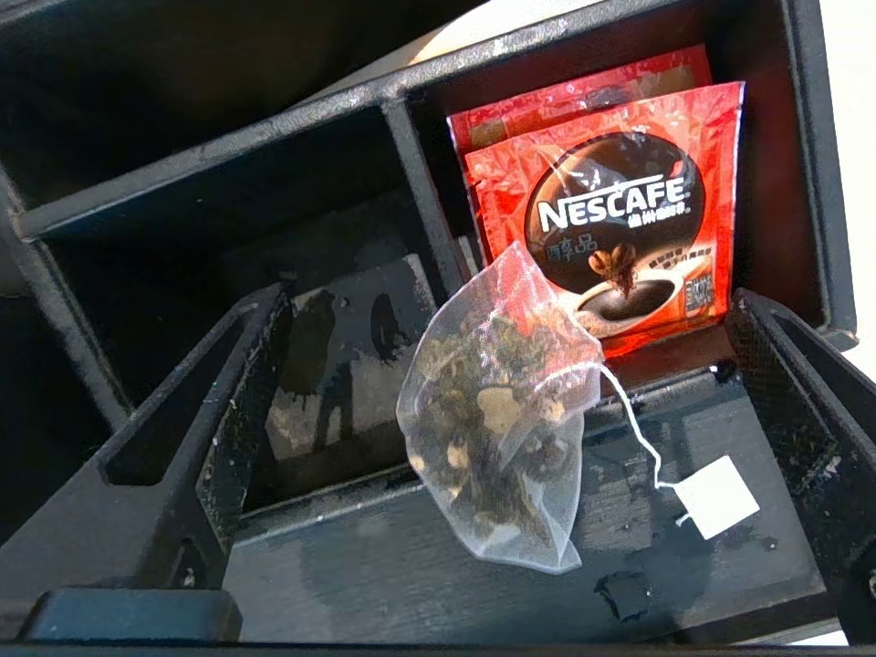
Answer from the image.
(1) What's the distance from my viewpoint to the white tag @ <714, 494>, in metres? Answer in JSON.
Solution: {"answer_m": 0.19}
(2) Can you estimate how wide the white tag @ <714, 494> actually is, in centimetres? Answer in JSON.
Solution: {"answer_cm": 2}
